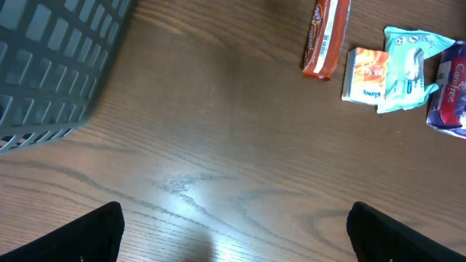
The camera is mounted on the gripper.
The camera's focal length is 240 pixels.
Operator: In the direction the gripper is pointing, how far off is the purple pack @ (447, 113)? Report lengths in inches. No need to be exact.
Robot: 9
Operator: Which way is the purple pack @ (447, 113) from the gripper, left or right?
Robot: right
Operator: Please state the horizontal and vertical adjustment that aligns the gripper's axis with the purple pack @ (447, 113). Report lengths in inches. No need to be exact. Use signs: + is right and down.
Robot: (12, 2)
